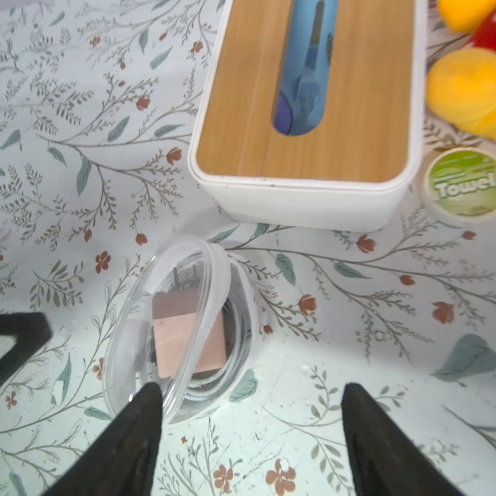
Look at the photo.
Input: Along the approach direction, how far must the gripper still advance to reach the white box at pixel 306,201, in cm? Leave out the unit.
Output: 8
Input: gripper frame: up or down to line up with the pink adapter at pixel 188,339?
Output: down
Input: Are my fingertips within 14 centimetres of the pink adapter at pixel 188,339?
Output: yes
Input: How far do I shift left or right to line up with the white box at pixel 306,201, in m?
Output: right: 0.03
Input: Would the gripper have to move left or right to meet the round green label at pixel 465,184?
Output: right
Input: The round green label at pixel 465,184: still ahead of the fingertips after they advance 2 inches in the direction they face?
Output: yes
